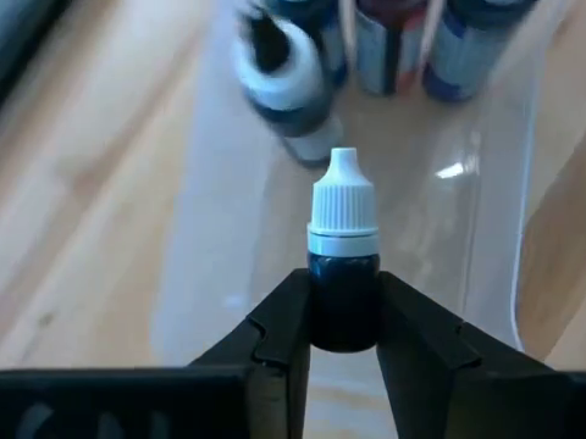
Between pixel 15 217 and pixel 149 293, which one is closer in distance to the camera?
pixel 149 293

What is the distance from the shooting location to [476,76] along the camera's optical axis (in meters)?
0.185

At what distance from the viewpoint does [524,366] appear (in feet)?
0.192

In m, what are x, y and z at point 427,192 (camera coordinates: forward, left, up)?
(0.218, -0.076, 0.015)

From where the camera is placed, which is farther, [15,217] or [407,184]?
[15,217]

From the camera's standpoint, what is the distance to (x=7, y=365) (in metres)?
0.253

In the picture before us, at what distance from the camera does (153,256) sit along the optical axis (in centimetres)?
24.4

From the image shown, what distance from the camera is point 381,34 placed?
0.167m

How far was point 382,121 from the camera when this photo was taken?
227 mm

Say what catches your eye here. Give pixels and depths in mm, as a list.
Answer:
- white cap (344,209): 93 mm

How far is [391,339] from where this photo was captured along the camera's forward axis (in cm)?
8.8

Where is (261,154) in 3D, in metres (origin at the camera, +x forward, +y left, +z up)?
(0.239, 0.018, 0.039)

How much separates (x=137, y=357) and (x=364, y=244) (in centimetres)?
19.7

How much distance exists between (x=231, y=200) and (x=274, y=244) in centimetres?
3.8

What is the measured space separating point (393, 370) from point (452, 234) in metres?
0.144

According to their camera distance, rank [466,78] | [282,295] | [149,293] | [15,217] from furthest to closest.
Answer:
1. [15,217]
2. [149,293]
3. [466,78]
4. [282,295]

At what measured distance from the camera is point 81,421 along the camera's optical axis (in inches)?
1.41

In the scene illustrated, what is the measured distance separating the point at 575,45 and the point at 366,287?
0.218 metres
